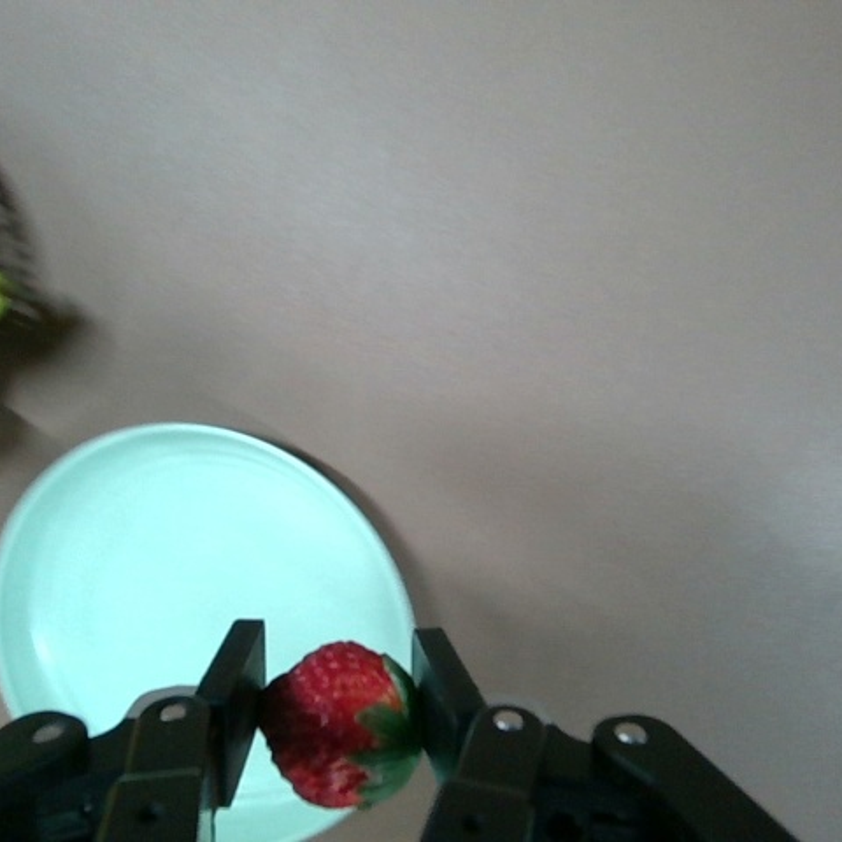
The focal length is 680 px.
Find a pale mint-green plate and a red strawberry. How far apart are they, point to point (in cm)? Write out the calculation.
Pale mint-green plate: at (165, 534), depth ≈ 31.8 cm
Red strawberry: at (337, 718), depth ≈ 13.1 cm
Difference across the image ≈ 9.4 cm
Depth difference = 31.8 − 13.1 = 18.7 cm
Total distance = √(difference across the image² + depth difference²) = √(9.4² + 18.7²) = 20.9 cm
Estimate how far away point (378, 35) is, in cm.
27.8
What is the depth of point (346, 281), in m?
0.293
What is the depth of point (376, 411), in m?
0.298
